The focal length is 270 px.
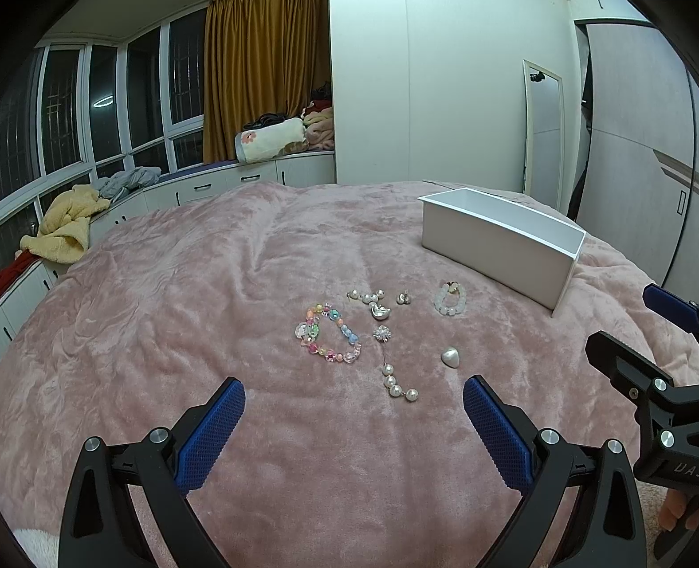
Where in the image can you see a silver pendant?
(381, 314)

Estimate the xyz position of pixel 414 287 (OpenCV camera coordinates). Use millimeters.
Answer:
(93, 5, 383)

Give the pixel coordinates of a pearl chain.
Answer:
(395, 390)

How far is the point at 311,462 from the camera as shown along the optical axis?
6.86 inches

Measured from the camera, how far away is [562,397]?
0.214m

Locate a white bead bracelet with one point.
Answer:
(450,300)

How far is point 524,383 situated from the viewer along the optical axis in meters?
0.240

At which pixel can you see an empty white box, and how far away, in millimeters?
(504,246), 362 millimeters

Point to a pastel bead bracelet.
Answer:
(328, 332)

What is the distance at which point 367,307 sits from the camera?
348 mm

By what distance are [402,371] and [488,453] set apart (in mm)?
121

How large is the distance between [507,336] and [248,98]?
2306mm

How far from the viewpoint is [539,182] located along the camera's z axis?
141.6 centimetres

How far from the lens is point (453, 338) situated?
0.987ft

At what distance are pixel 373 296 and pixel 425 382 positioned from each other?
14.5 centimetres

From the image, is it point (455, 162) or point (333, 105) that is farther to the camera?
point (455, 162)

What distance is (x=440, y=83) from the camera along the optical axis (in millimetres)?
1116

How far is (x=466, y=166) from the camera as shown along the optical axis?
1.395m

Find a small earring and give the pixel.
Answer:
(403, 298)

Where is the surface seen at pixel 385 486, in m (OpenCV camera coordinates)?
(0.027, 0.151, 0.162)

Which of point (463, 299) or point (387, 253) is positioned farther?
point (387, 253)

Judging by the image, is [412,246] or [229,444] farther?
[412,246]

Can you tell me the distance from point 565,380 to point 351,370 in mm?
256
